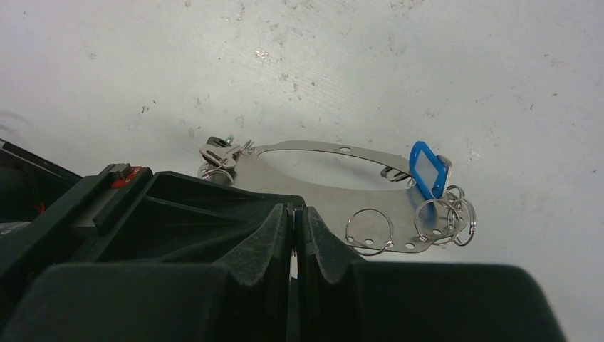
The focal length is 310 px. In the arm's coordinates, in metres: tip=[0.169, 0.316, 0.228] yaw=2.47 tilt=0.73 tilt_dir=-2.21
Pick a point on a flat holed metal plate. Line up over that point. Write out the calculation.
Flat holed metal plate: pixel (402, 207)
Where the gripper would land: (294, 200)
Offset right in the picture ≈ 0.065 m
Offset up in the picture ≈ -0.008 m
Picture right, in the arm's axes = (cos(yaw), sin(yaw)) = (cos(2.47), sin(2.47)) = (-0.783, 0.622)
Picture up, in the arm's axes = (-sin(yaw), cos(yaw)) = (-0.622, -0.783)
Move = offset right × picture right + offset up × picture up = 0.065 × (-0.783, 0.622) + (-0.008) × (-0.622, -0.783) = (-0.046, 0.047) m
Target = tip + move = (0.169, 0.316) + (-0.046, 0.047) = (0.123, 0.363) m
Length of the move = √((-0.046)² + 0.047²) = 0.066 m
Lined up before moving (within 0.02 m)? 0.066 ≥ 0.02, so no
